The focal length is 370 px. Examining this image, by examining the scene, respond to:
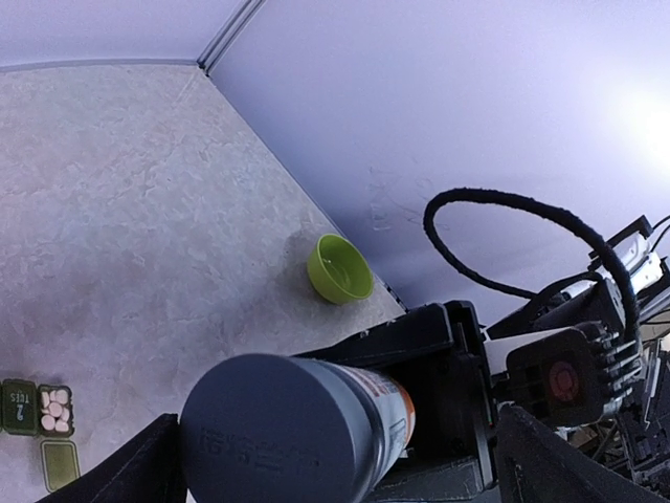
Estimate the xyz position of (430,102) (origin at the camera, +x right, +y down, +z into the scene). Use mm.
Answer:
(174, -276, 631)

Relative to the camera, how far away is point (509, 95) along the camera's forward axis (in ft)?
1.879

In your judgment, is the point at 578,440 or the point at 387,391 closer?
the point at 387,391

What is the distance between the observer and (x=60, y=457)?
0.185m

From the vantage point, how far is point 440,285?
758 mm

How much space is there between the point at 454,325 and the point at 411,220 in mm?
568

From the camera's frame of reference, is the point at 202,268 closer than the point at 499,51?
Yes

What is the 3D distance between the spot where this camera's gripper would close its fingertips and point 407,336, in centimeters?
7.2

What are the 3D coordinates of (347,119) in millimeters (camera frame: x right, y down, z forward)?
(21, -260, 700)

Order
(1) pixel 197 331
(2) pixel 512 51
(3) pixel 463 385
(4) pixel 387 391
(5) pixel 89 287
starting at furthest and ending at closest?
(2) pixel 512 51
(1) pixel 197 331
(5) pixel 89 287
(3) pixel 463 385
(4) pixel 387 391

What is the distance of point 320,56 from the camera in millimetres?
667

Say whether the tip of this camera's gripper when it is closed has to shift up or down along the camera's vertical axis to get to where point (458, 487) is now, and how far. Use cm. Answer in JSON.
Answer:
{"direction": "down", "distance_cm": 5.1}

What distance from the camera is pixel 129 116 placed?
457 mm

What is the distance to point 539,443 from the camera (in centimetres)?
6.9

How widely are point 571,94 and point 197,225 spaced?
0.649 metres

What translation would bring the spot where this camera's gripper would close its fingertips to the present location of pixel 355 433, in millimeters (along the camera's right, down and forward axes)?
(3, -10, -19)

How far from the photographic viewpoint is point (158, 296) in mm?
355

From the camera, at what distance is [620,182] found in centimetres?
54.3

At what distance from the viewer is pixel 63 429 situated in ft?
0.654

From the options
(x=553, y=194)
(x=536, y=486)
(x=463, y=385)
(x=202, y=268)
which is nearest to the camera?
(x=536, y=486)

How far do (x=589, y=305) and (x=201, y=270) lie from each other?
0.388 meters

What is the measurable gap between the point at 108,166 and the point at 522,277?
738 millimetres

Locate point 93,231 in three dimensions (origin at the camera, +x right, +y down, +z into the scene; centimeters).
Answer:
(-25.6, -2.2, 33.3)

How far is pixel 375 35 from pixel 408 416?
0.675 m

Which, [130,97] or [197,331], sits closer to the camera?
[197,331]

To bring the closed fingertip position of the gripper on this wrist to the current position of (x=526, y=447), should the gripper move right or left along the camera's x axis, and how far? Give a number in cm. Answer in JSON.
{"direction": "right", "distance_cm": 4.6}

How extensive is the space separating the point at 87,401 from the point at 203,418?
24.8cm
